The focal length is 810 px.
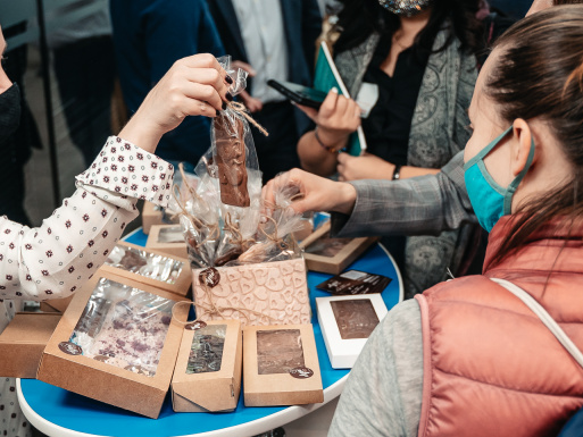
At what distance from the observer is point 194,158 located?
3.23 metres

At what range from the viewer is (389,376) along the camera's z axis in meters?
1.03

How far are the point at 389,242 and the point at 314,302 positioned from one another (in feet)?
2.64

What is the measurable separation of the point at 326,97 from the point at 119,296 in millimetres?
966

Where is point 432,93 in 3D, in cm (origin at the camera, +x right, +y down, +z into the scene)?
(43, -38, 249)

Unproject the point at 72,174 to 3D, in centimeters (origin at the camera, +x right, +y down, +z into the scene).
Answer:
(-125, -25, 451)

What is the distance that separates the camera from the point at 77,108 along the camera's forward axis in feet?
15.0

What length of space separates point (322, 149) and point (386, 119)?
0.24 meters

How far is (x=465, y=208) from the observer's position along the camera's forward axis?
2.14 m

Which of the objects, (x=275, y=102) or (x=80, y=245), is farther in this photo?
(x=275, y=102)

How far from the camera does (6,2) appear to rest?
340 centimetres

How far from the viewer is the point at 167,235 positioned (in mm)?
2217

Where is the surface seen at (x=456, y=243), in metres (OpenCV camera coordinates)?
(0.47, 0.07, 2.36)

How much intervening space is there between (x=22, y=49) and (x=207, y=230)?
89.4 inches

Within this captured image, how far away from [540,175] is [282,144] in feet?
9.28

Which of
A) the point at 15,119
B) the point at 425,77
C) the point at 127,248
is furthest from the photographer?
the point at 425,77

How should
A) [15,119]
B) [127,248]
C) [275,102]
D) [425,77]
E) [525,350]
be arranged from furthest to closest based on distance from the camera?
[275,102] → [425,77] → [127,248] → [15,119] → [525,350]

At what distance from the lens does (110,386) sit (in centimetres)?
149

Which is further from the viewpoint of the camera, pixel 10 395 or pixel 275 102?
pixel 275 102

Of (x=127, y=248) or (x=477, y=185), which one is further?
(x=127, y=248)

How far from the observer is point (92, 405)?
5.13 ft

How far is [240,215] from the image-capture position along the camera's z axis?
176 centimetres

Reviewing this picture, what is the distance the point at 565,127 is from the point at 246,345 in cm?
82
